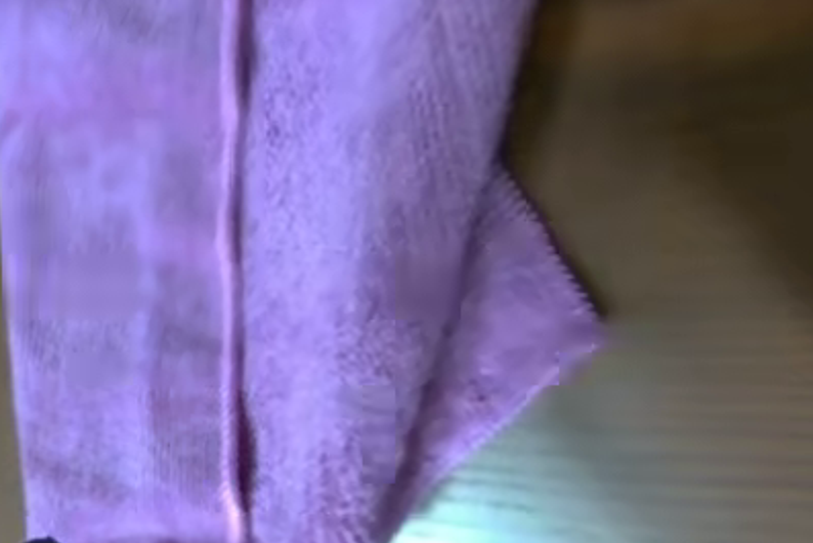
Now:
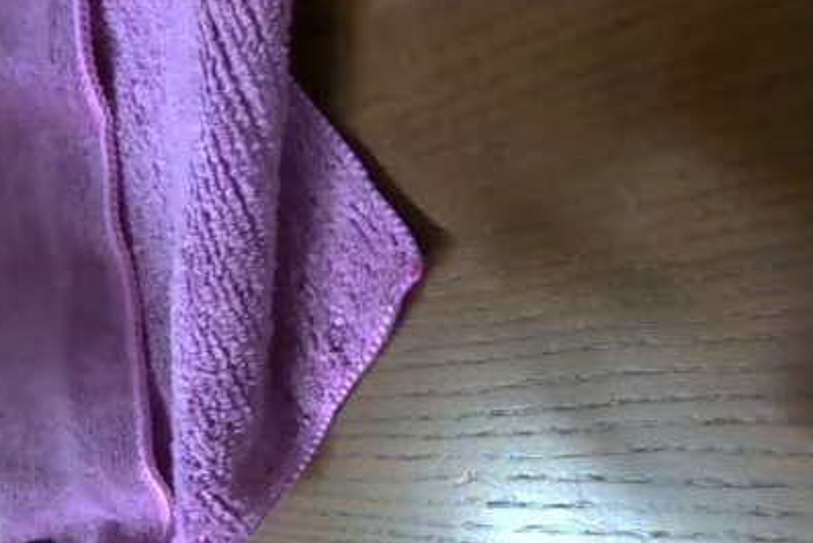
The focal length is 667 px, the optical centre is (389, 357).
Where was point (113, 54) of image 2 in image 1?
[258, 57]
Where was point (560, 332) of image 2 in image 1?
[726, 415]
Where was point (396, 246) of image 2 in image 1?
[570, 310]
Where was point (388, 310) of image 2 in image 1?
[550, 370]
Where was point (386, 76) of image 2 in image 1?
[583, 147]
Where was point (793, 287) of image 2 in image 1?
out of view
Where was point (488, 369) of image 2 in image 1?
[643, 438]
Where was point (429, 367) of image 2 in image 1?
[578, 428]
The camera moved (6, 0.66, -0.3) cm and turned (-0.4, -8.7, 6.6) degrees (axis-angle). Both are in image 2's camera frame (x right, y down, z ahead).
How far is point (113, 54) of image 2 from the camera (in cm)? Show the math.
Match in image 1: (258, 57)
Lens distortion: small
Without the rotation = (258, 57) rotated by (0.4, 8.7, -6.6) degrees = (327, 69)
Disparity in x = 327 - 113 = 214 px
Pixels from centre = 327 - 389 = -62 px
Depth = (focal length * move right - pixels from centre * move ahead) / disparity = (667 * 6 - (-62) * (-0.3)) / 214 = (4002 - 18.6) / 214 = 3983.4 / 214 = 18.6 cm
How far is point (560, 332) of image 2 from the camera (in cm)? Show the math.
Match in image 1: (726, 415)
Lens distortion: small
Without the rotation = (726, 415) rotated by (0.4, 8.7, -6.6) degrees = (869, 367)
Disparity in x = 869 - 560 = 309 px
Pixels from centre = 869 - 389 = 480 px
Depth = (focal length * move right - pixels from centre * move ahead) / disparity = (667 * 6 - 480 * (-0.3)) / 309 = (4002 - (-144)) / 309 = 4146 / 309 = 13.4 cm
